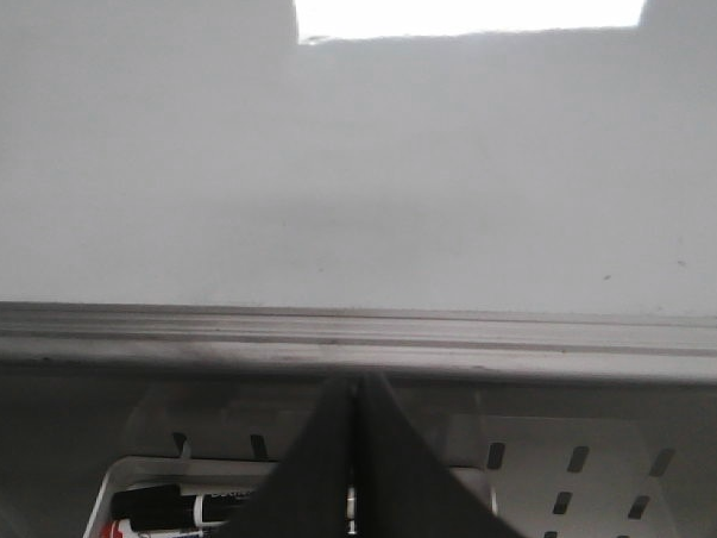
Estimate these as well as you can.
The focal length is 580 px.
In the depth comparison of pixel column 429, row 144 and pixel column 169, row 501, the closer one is pixel column 429, row 144.
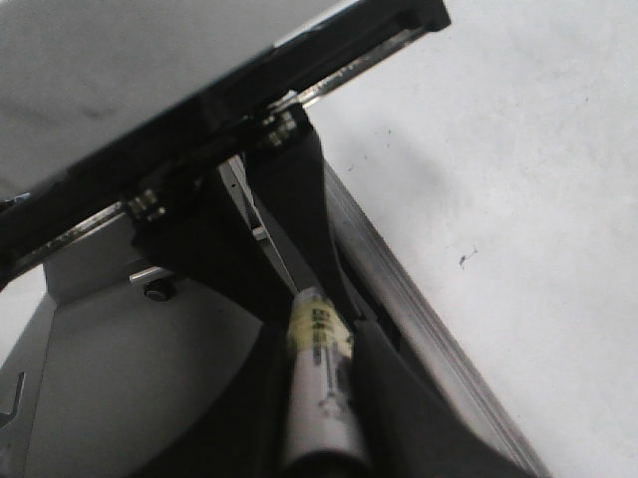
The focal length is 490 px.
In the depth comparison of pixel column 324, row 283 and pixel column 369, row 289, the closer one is pixel column 324, row 283.
